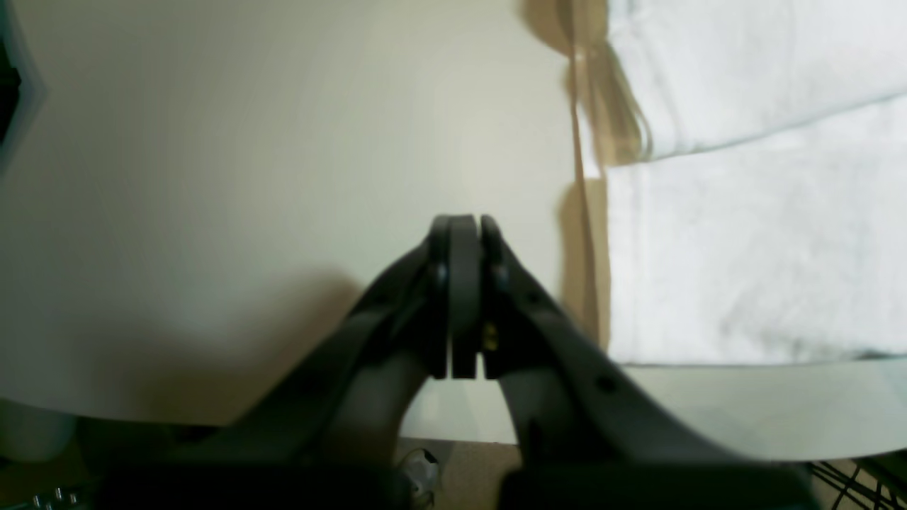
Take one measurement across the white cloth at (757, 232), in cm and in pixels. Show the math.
Actual size ≈ 9.2 cm
Endpoints: (757, 141), (759, 363)
Apparent size = √((759 − 757)² + (363 − 141)²) = 222 px
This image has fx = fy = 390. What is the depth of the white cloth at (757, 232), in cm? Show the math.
Depth = focal length × actual size / apparent size = 390 × 9.2 / 222 = 16.2 cm
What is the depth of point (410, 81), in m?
0.204
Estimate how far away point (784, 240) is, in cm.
15.6
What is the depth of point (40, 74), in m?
0.268
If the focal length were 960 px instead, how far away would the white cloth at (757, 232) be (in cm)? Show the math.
Depth = focal length × actual size / apparent size = 960 × 9.2 / 222 = 39.8 cm
